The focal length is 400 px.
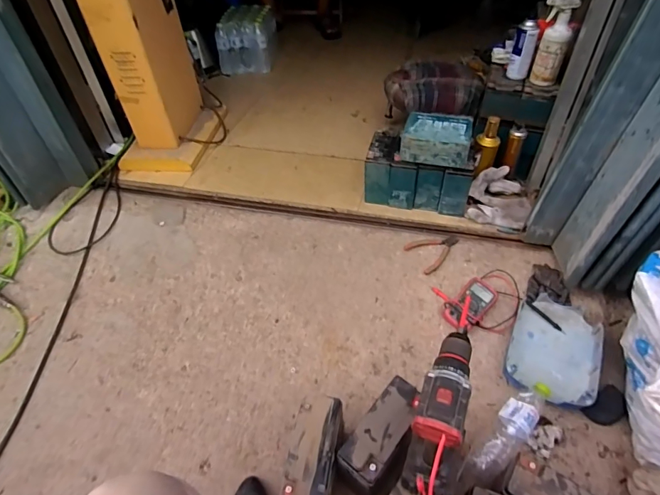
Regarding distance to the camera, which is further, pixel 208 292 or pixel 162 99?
pixel 162 99

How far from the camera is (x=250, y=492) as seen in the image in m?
0.751

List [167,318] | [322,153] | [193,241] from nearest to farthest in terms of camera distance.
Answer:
[167,318], [193,241], [322,153]

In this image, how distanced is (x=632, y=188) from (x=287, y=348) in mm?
811

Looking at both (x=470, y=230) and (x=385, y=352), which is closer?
(x=385, y=352)

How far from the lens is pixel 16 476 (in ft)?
2.715

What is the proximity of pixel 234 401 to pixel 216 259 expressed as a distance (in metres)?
0.410

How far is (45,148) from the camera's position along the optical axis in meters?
1.258

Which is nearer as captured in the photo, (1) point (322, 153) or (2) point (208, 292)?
(2) point (208, 292)

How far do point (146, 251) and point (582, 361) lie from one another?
1172 mm

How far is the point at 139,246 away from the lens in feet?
3.912

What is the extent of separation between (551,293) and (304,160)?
901mm

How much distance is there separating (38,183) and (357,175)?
1024 millimetres

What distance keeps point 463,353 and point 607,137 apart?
2.071ft

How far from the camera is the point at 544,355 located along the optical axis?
91.0cm

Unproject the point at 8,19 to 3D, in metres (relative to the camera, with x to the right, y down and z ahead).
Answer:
(-0.851, -0.605, 1.080)

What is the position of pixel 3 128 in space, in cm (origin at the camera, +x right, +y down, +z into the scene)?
(-92.7, -34.0, 115.9)

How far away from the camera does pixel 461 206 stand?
3.796 ft

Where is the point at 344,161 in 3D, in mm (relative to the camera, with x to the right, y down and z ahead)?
(54, -306, 1423)

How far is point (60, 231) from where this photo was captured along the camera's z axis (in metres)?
1.256

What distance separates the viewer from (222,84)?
194.9 cm

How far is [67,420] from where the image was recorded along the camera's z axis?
2.938 feet

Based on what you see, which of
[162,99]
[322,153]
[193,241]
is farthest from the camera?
[322,153]
